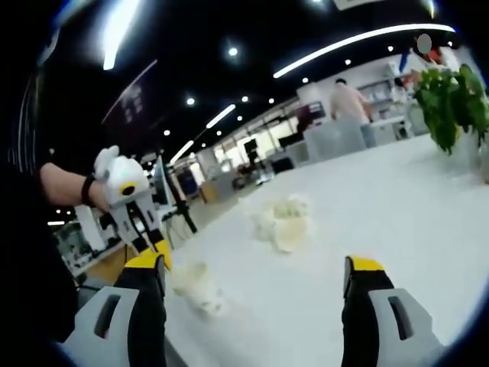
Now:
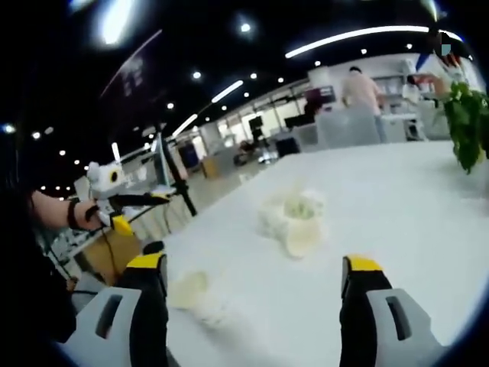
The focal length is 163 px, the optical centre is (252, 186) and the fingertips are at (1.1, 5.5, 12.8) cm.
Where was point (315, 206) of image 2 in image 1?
[299, 207]
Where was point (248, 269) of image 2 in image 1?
[244, 266]
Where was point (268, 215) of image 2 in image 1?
[260, 220]
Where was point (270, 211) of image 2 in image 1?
[261, 215]
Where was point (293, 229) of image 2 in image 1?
[281, 228]
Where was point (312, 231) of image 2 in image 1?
[299, 228]
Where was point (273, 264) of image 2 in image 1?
[265, 260]
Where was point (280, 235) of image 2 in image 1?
[271, 236]
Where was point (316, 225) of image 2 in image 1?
[303, 223]
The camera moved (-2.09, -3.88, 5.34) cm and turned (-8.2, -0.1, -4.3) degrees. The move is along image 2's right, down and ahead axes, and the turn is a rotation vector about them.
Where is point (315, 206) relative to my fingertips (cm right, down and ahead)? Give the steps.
Same point in image 1: (299, 207)
Lens distortion: small
With the camera's turn undone = (299, 207) rotated by (8.2, 0.1, 4.3) degrees = (298, 187)
Disparity in y = 187 - 206 = -19 px
Pixels from centre = 187 - 186 = 1 px
Depth = (focal length * move down - pixels from centre * move ahead) / disparity = (163 * (-3.88) - 1 * 5.34) / (-19) = (-632.44 - 5.34) / (-19) = -637.78 / (-19) = 33.6 cm
Right of the camera ~ 13.7 cm
Down from the camera ~ 4.5 cm
Offset = (right, down, depth) - fingertips = (13.7, 4.5, 33.6) - (1.1, 5.5, 12.8) = (12.6, -1.0, 20.8) cm
Between the fingers? no
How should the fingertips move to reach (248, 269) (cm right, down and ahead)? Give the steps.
Same point in image 1: (244, 266)
Lens distortion: small
With the camera's turn undone = (244, 266) rotated by (8.2, 0.1, 4.3) degrees = (240, 238)
Disparity in y = 238 - 269 = -31 px
Pixels from centre = 238 - 186 = 52 px
Depth = (focal length * move down - pixels from centre * move ahead) / disparity = (163 * (-3.88) - 52 * 5.34) / (-31) = (-632.44 - 277.68) / (-31) = -910.12 / (-31) = 29.4 cm
Right of the camera ~ -0.8 cm
Down from the camera ~ 16.7 cm
Offset = (right, down, depth) - fingertips = (-0.8, 16.7, 29.4) - (1.1, 5.5, 12.8) = (-1.9, 11.2, 16.6) cm
Between the fingers? no
